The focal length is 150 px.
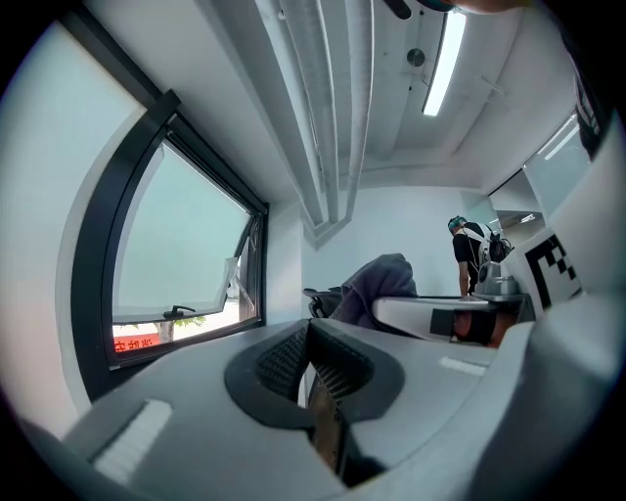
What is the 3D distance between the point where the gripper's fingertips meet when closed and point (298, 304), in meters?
0.864

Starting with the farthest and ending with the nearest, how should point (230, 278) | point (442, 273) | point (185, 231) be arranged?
point (442, 273)
point (230, 278)
point (185, 231)

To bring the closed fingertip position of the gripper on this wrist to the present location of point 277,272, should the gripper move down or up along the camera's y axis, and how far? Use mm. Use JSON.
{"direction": "down", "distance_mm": 115}

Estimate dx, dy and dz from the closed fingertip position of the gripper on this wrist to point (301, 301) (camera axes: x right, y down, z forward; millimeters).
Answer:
(-74, 293, 806)

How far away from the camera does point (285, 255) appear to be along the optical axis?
1012 mm

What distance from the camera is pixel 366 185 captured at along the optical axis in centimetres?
222.7

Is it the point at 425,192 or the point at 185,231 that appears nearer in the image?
the point at 185,231

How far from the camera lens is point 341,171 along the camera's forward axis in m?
2.298

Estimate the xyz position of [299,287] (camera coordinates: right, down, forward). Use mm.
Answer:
(-79, 254, 937)

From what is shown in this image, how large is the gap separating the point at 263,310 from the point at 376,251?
1.608 meters

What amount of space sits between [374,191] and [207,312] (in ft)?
8.291

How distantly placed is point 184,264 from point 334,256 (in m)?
1.714

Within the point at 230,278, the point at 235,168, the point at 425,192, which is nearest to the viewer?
the point at 235,168

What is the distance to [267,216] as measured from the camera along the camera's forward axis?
1.110m

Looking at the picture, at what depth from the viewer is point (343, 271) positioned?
77.61 inches

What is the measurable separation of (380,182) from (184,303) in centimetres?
280.4

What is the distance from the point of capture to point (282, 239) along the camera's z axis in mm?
1049

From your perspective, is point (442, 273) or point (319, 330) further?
point (442, 273)

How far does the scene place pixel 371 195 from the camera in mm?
2152

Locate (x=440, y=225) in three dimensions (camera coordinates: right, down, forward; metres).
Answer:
(1.939, -0.342, 1.802)

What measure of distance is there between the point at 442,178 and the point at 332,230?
2.270 meters

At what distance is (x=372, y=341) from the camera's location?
0.234ft

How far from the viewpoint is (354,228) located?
2.071 metres

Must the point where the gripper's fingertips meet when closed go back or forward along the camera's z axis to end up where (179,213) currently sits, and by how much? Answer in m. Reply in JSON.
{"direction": "forward", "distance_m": 0.451}

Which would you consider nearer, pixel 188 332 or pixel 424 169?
pixel 188 332

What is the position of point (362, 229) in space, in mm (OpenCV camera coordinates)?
(722, -269, 2044)

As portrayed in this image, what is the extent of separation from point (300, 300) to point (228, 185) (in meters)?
0.800
